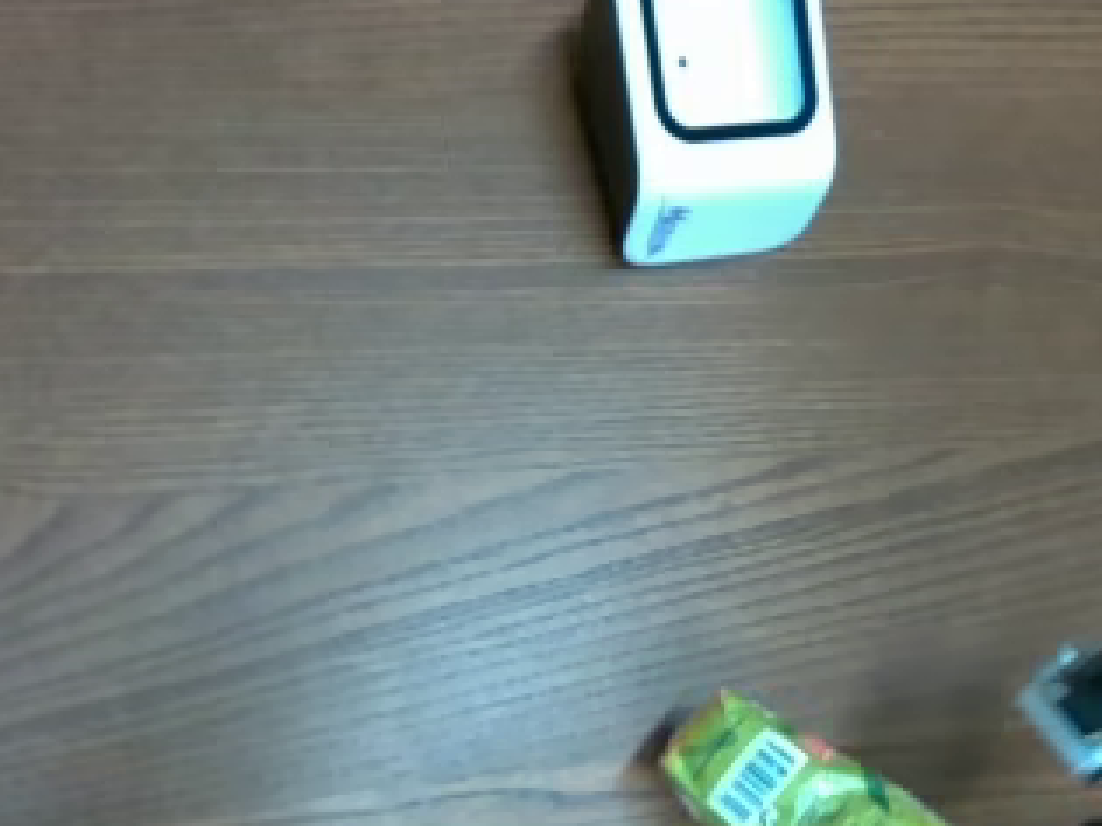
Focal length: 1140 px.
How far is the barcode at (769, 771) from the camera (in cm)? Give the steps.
Actual size ≈ 3.6 cm
Edges: (729, 822), (793, 742)
Size in the image = √((793 − 729)² + (822 − 742)²) = 102 px
Distance from the camera = focal length × actual size / size in the image = 1140 × 3.6 / 102 = 40.2 cm
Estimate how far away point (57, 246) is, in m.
0.430
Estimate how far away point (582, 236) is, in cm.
49.7
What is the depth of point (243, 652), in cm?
42.1
